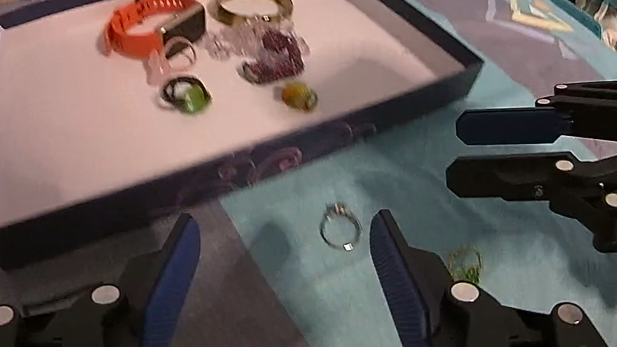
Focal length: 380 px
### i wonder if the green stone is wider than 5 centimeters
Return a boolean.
false

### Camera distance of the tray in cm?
27.7

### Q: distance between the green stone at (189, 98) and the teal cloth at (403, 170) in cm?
12.1

